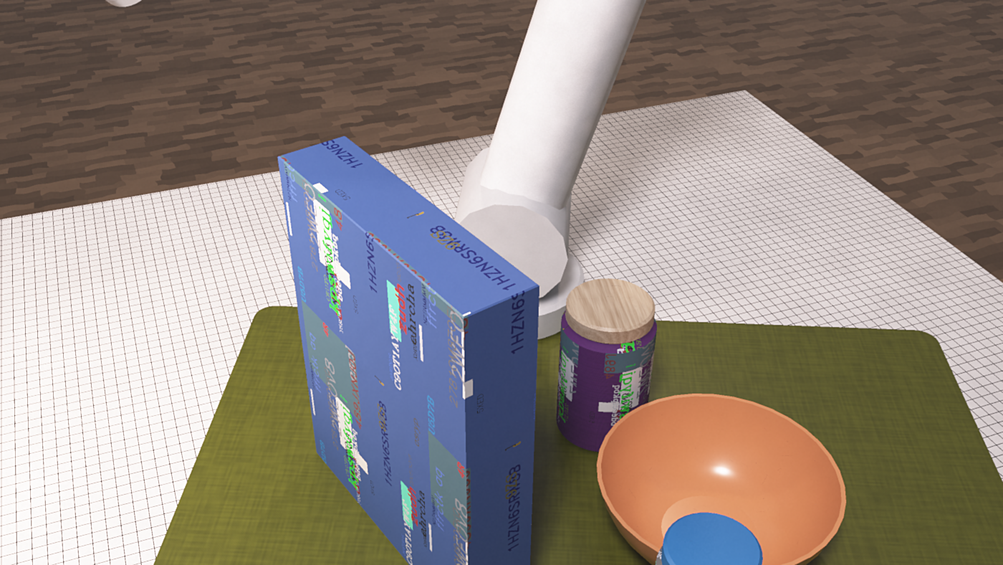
Which is nearest the camera out of the jar at pixel [603, 358] and the surface at [162, 171]?
Answer:
Going with the jar at pixel [603, 358].
the depth at the bowl at pixel [721, 475]?
Answer:
31.9 in or so.
The surface at [665, 198] closer than the box at pixel [413, 359]? (yes/no)
Answer:
no
i need the depth for the surface at [525, 486]
Answer:
That's 25.8 in.
What's the distance to the surface at [599, 409] from the camera position?
Answer:
The camera is 32.0 in from the surface at [599, 409].
